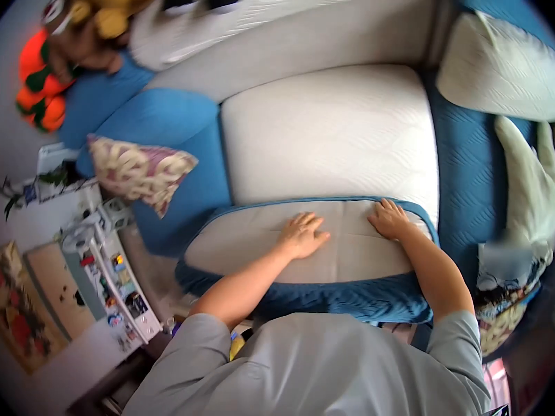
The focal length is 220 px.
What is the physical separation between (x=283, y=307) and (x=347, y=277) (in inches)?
6.17

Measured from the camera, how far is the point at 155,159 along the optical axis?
723mm

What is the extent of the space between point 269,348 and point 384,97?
2.430 feet

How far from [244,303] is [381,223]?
14.18 inches

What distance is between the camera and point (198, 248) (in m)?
0.620

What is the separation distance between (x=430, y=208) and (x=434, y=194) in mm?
53

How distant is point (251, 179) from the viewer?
770 millimetres

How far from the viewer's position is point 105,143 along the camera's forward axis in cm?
55.0

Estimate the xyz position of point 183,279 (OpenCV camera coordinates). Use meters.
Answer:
(-0.295, 0.228, 0.602)

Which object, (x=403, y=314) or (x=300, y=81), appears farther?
(x=300, y=81)

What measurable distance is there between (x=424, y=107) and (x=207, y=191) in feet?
2.994

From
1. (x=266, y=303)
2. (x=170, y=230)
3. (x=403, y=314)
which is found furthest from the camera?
(x=170, y=230)

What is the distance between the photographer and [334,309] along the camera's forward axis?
392 mm

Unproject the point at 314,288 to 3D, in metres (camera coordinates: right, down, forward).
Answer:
(0.076, 0.164, 0.411)

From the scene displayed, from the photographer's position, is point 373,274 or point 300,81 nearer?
point 373,274

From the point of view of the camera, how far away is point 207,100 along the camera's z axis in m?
0.694

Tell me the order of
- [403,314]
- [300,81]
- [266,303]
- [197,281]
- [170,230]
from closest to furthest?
[403,314] < [266,303] < [197,281] < [300,81] < [170,230]

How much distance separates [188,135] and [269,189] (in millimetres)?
397

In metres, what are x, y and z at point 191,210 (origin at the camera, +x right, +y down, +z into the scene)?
(-0.382, 0.012, 0.898)

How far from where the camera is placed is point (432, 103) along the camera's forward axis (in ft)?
1.760

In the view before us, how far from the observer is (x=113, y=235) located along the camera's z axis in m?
2.044

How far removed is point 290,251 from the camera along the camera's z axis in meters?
0.436
